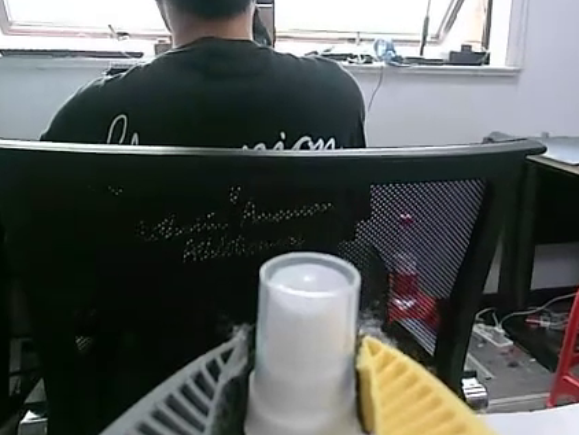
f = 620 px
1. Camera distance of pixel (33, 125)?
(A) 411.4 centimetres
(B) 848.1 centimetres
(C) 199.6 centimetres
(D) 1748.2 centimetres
(C) 199.6 centimetres
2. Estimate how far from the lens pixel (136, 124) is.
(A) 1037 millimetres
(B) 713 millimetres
(B) 713 millimetres
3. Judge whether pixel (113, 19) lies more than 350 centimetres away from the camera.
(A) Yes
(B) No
(B) No
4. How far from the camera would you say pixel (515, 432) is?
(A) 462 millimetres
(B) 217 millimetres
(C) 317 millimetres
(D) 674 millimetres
(A) 462 millimetres
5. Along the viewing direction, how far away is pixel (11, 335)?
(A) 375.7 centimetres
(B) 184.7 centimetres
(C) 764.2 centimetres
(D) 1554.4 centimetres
(B) 184.7 centimetres
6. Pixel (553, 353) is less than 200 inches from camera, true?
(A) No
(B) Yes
(B) Yes
